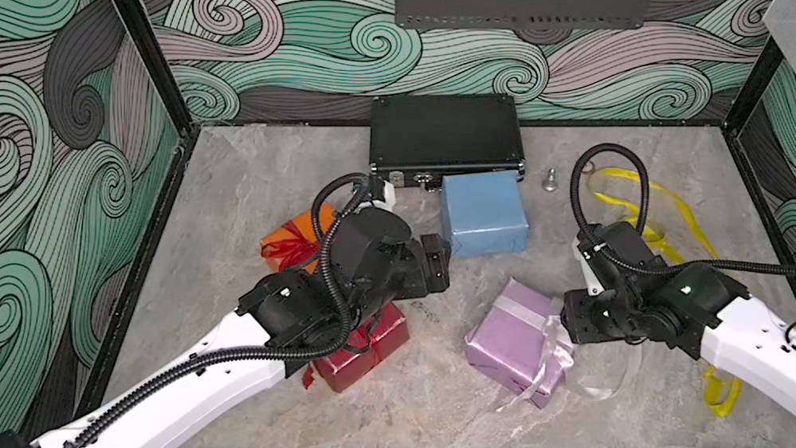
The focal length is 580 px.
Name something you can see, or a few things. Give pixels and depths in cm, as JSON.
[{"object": "black hard case", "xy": [416, 139], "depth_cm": 116.2}]
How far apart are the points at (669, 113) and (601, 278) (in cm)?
75.0
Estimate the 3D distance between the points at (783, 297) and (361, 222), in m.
0.803
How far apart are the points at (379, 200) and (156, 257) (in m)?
0.574
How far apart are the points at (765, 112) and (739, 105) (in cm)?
6.2
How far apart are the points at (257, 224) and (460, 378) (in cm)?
46.7
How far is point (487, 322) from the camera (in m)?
0.863
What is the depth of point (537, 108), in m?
1.255
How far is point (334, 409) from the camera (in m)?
0.860
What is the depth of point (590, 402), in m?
0.862
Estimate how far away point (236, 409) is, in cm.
49.3
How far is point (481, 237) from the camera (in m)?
0.984
